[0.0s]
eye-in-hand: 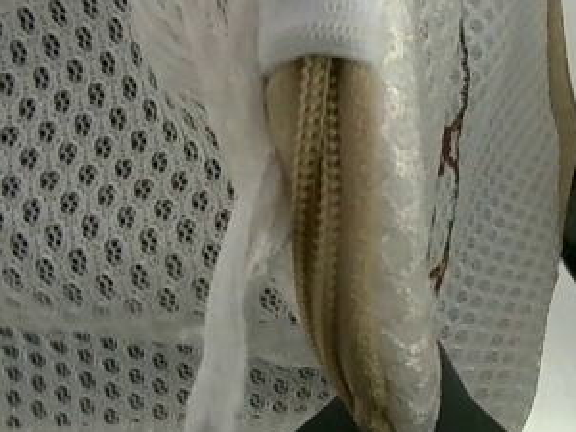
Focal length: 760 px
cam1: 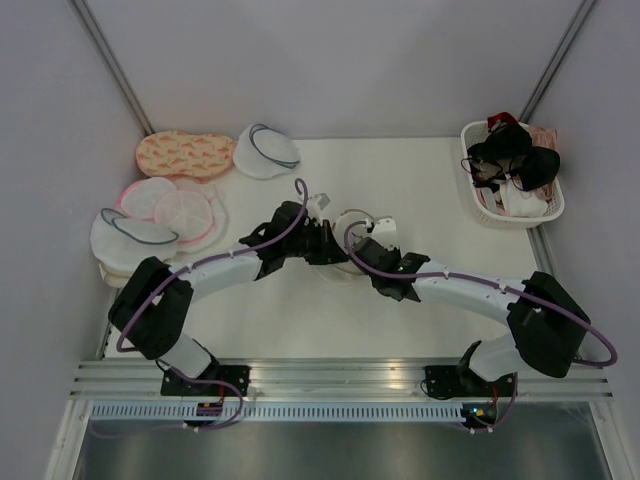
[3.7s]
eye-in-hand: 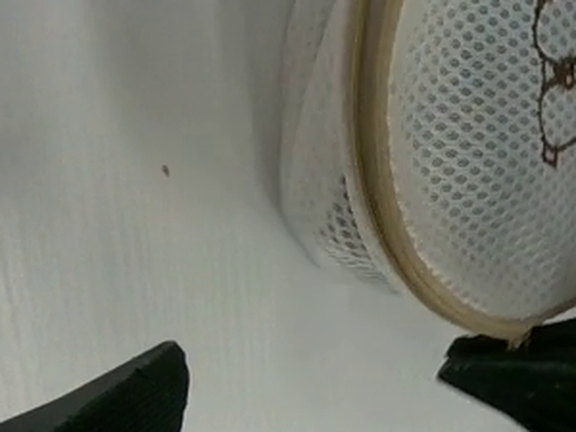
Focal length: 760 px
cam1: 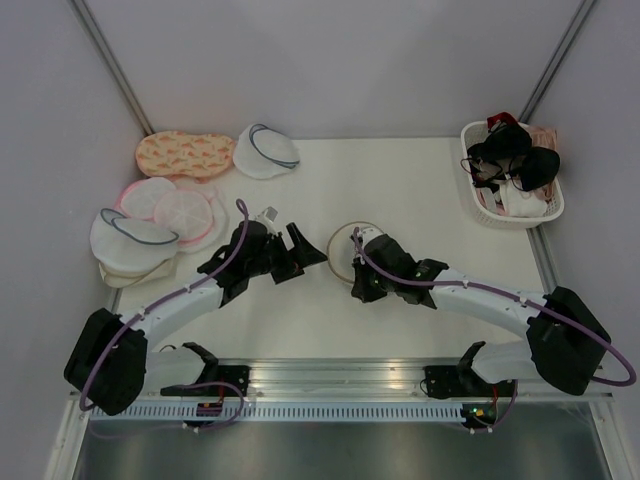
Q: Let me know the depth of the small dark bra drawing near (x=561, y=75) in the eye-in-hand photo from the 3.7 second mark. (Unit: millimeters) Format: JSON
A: {"answer_mm": 214}
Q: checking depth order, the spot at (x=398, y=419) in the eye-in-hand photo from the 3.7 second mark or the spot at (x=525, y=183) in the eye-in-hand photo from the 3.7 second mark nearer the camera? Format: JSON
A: {"answer": "spot at (x=525, y=183) in the eye-in-hand photo from the 3.7 second mark"}
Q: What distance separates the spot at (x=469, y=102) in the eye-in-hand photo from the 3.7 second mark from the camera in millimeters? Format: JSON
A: {"answer_mm": 195}
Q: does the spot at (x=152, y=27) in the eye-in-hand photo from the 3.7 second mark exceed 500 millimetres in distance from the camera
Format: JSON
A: {"answer": false}
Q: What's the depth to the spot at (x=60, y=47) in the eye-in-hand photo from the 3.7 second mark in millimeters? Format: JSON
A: {"answer_mm": 212}
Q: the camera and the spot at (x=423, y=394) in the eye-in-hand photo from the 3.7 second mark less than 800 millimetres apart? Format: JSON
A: {"answer": true}
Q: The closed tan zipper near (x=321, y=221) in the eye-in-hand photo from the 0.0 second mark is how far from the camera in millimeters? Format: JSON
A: {"answer_mm": 91}
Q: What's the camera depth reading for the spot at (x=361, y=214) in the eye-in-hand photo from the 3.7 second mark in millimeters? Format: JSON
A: {"answer_mm": 198}
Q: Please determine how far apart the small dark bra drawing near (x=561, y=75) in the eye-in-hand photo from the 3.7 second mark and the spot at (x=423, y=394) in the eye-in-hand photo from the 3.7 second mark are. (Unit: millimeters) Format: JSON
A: {"answer_mm": 195}
